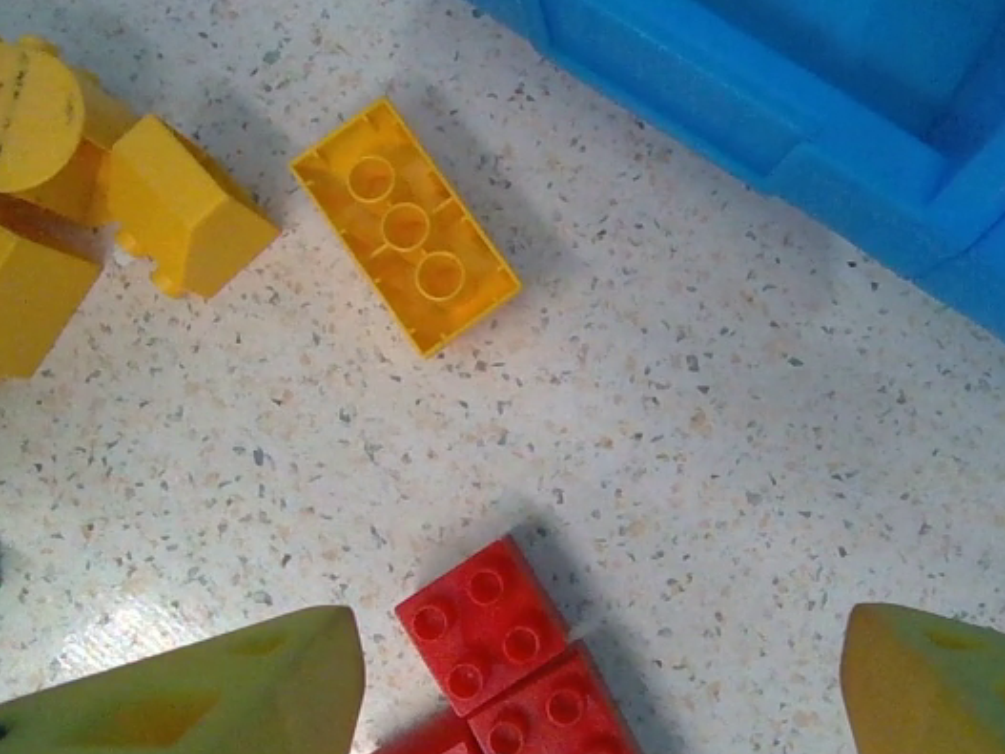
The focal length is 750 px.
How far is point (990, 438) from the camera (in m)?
0.203
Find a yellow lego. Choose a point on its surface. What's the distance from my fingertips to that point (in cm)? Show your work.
Where the fingertips would meet: at (601, 644), depth ≈ 9.3 cm
Yellow lego: at (420, 245), depth ≈ 19.2 cm
Ahead = object depth − fingertip depth = 19.2 − 9.3 = 9.9 cm
Right of the fingertips ≈ -4.5 cm
Down from the fingertips ≈ -6.6 cm
Total distance = √(ahead² + right² + down²) = √(9.9² + (-4.5)² + (-6.6)²) = 12.7 cm
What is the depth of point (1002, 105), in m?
0.151
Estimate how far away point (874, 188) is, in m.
0.155
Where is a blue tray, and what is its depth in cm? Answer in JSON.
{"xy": [920, 71], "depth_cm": 21.1}
